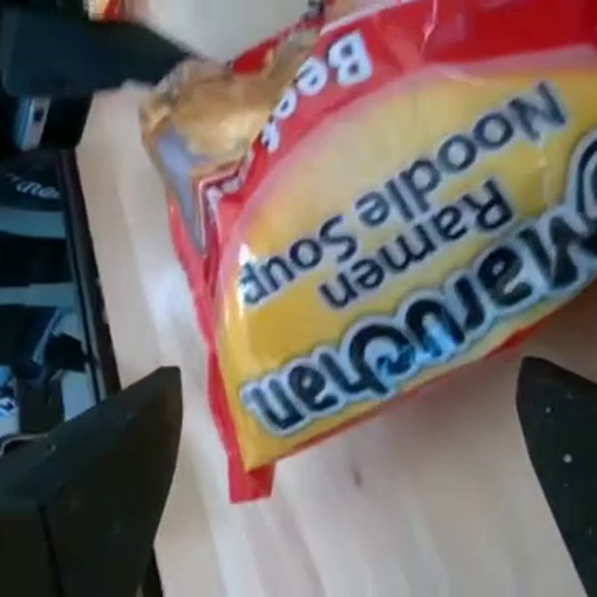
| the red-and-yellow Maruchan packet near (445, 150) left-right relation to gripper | Right. |
